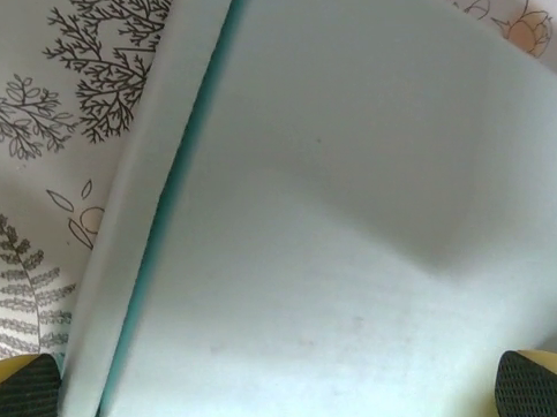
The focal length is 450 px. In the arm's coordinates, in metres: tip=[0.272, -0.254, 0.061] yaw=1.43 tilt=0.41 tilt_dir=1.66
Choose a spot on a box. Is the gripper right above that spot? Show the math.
Box: pixel (337, 221)
Going straight down, the gripper lands at: (267, 355)
Offset right in the picture ≈ 0.017 m
Offset up in the picture ≈ 0.029 m
Picture right, in the arm's axes = (cos(yaw), sin(yaw)) = (cos(1.43), sin(1.43)) = (0.140, 0.990)
Picture up, in the arm's axes = (-sin(yaw), cos(yaw)) = (-0.990, 0.140)
Move = offset right * picture right + offset up * picture up = 0.017 * (0.140, 0.990) + 0.029 * (-0.990, 0.140) = (-0.026, 0.021) m
New position = tip + move = (0.272, -0.254) + (-0.026, 0.021) = (0.246, -0.233) m
Distance to move = sqrt((-0.026)^2 + 0.021^2) = 0.033 m
Lined up (within 0.02 m)? 0.033 >= 0.02, so no
